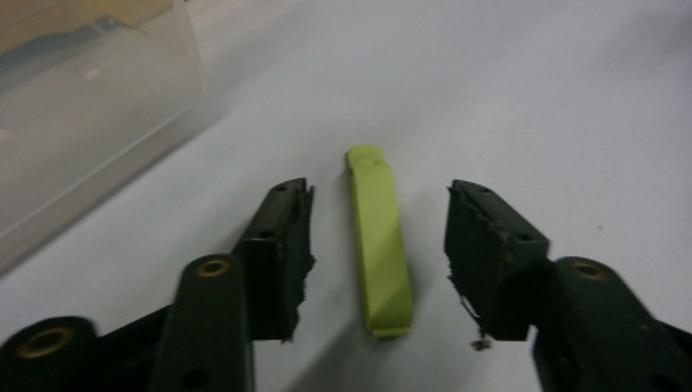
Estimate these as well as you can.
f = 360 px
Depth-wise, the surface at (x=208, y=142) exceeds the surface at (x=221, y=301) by 74 mm.
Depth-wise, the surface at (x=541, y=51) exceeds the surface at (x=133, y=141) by 43 mm.
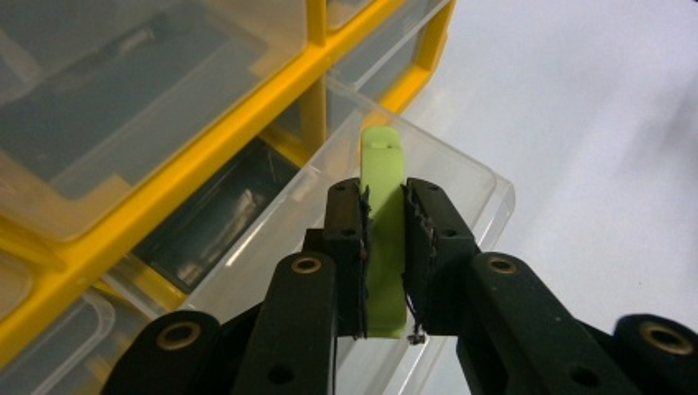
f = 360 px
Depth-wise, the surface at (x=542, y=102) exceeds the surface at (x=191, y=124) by 188 mm.
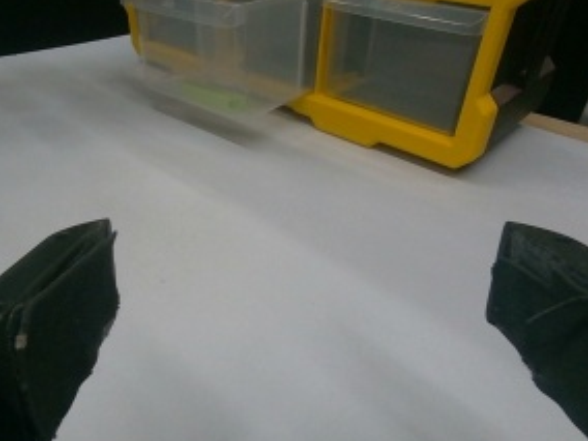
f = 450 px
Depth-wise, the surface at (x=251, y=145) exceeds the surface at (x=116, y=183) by 58 mm.
